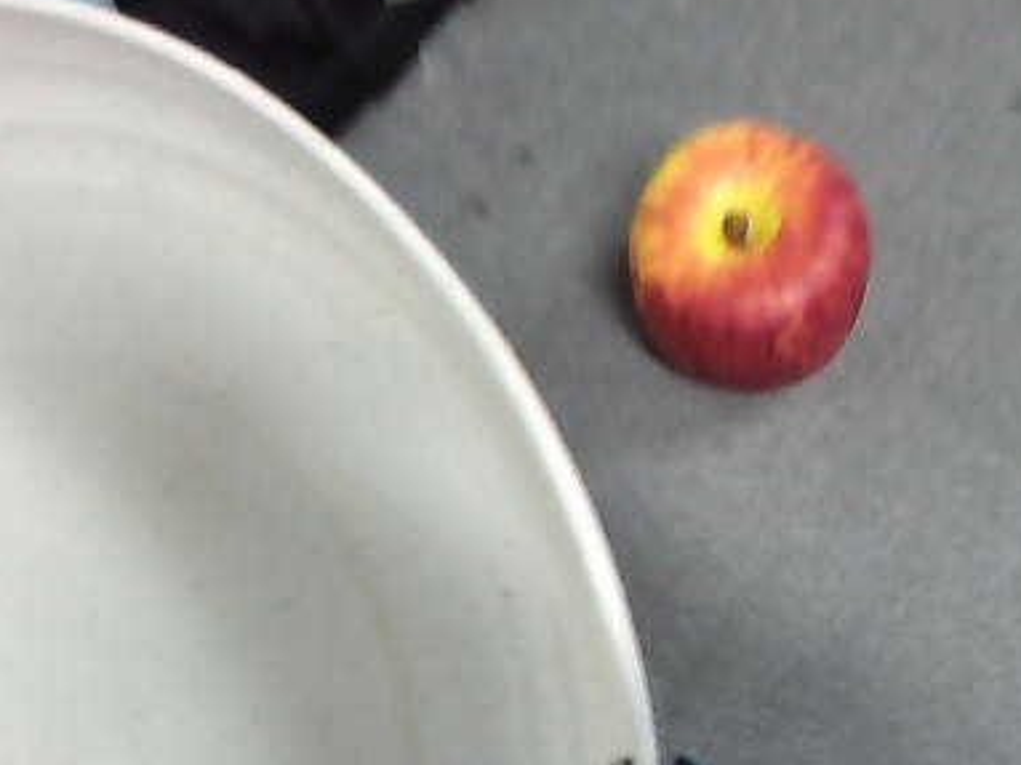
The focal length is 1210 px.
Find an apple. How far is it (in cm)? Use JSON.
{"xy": [753, 219], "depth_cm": 35.8}
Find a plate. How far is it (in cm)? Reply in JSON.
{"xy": [209, 627], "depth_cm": 18.1}
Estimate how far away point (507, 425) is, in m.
0.140
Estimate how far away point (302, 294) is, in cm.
15.5
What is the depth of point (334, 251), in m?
0.150
